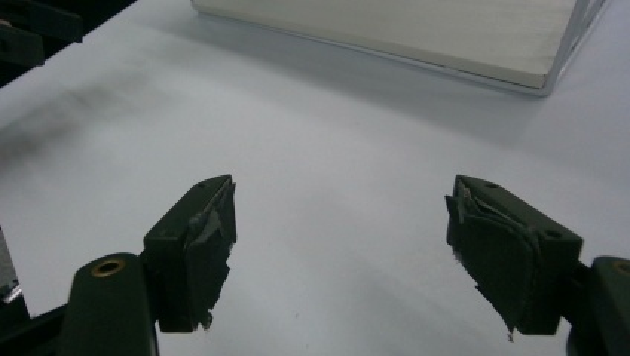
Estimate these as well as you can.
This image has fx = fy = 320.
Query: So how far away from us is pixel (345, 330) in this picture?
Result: I'd say 150mm.
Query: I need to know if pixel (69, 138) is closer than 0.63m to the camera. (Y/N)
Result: Y
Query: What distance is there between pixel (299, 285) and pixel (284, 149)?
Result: Estimated: 98mm.
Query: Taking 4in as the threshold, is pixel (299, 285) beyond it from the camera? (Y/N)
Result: Y
